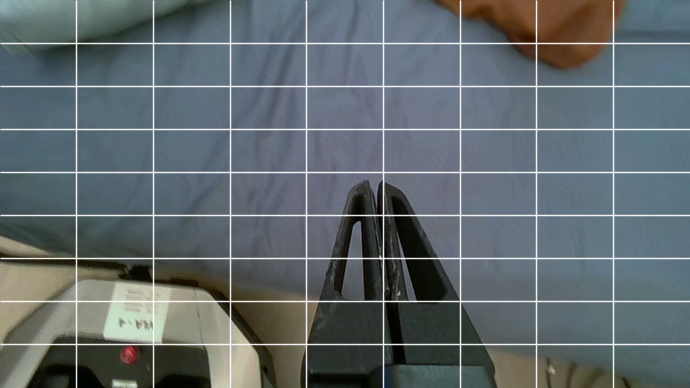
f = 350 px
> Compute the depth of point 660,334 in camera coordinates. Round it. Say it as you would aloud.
Twenty-seven centimetres
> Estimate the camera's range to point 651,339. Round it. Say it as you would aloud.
Twenty-seven centimetres
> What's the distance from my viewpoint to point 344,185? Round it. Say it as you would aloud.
Thirty centimetres
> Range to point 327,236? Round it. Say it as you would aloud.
Thirty centimetres
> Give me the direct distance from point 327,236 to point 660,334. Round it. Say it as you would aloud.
Twenty-seven centimetres
